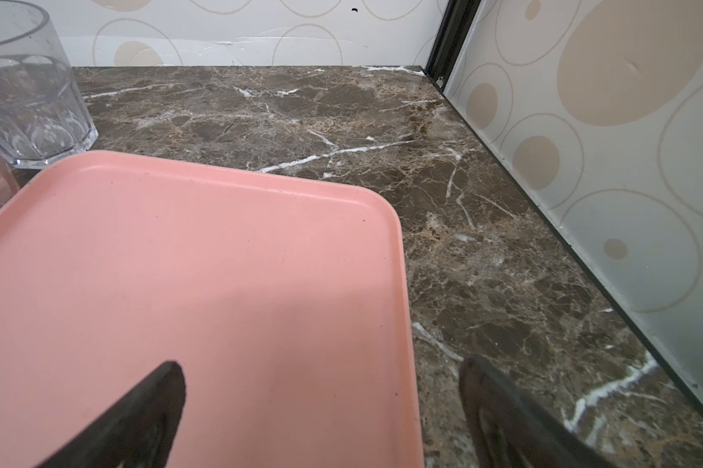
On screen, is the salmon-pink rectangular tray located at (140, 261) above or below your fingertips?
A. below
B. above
B.
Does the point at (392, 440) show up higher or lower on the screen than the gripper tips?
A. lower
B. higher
A.
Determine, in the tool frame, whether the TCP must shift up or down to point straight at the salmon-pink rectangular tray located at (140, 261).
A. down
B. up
A.
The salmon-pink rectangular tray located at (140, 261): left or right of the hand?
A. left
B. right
A.
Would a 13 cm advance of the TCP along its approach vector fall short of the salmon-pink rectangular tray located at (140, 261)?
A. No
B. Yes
A.
